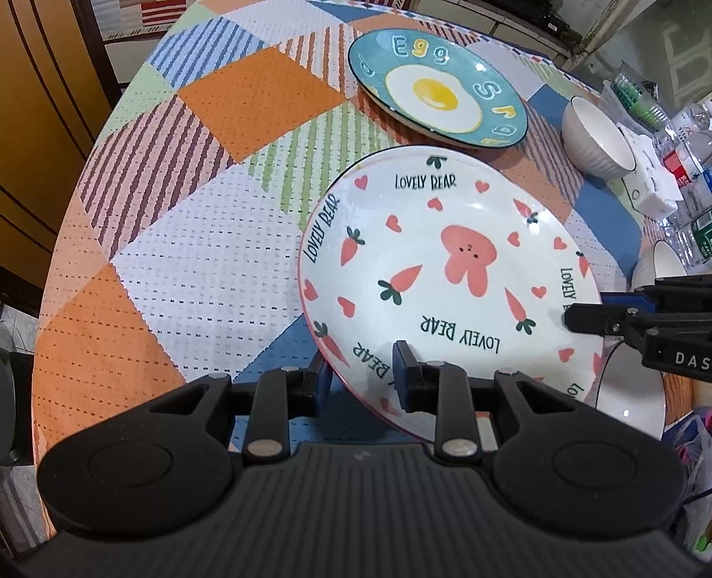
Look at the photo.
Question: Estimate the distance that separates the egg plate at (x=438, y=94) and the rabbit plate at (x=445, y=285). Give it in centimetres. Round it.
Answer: approximately 23 centimetres

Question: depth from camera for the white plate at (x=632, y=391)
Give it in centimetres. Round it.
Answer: approximately 20 centimetres

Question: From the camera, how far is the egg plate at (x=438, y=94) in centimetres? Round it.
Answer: approximately 31 centimetres

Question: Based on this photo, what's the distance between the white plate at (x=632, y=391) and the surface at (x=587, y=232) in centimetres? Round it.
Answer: approximately 18 centimetres

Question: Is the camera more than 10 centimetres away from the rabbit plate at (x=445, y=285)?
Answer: yes

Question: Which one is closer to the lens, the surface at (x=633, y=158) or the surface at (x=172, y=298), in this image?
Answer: the surface at (x=172, y=298)

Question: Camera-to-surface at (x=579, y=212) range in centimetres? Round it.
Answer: approximately 31 centimetres

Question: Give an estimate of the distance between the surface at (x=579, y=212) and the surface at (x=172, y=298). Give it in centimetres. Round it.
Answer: approximately 40 centimetres

